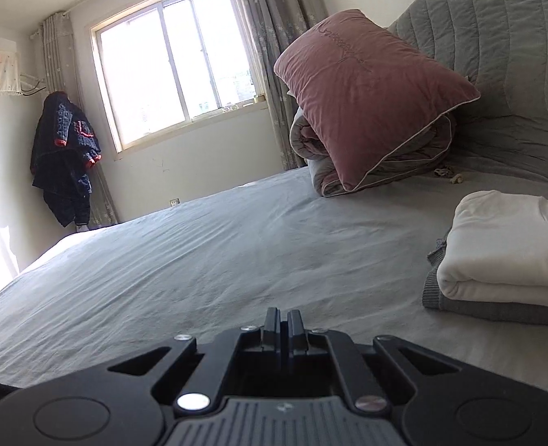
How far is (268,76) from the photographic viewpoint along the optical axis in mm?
2131

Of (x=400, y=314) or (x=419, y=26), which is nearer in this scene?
(x=400, y=314)

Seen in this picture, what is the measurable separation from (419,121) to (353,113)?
155 mm

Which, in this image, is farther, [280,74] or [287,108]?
[287,108]

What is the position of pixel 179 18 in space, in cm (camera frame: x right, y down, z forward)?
(-86.7, -188.0, 221.2)

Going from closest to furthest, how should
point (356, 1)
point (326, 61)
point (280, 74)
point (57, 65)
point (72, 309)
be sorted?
point (72, 309) < point (326, 61) < point (280, 74) < point (356, 1) < point (57, 65)

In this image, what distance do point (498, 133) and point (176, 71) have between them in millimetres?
2507

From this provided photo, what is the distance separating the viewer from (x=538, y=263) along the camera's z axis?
19.6 cm

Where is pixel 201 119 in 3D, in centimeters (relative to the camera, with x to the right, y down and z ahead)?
(-60.5, -87.1, 239.2)

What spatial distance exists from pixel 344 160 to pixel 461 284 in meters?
0.496

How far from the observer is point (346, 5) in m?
1.676

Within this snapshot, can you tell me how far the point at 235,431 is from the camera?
46mm

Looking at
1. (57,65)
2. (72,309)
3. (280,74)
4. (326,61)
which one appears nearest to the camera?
(72,309)

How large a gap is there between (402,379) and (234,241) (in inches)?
26.34

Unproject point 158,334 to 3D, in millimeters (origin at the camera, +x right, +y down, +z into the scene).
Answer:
(-176, 165, 414)

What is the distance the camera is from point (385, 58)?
61.8 centimetres

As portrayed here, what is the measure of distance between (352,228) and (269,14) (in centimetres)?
217.8

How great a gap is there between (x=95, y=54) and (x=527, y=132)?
3.097m

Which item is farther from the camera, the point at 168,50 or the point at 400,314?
the point at 168,50

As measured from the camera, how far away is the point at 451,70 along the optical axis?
0.543 m

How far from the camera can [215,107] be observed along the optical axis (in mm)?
2482

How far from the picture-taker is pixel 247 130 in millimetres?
2406

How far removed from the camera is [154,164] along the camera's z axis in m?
2.443
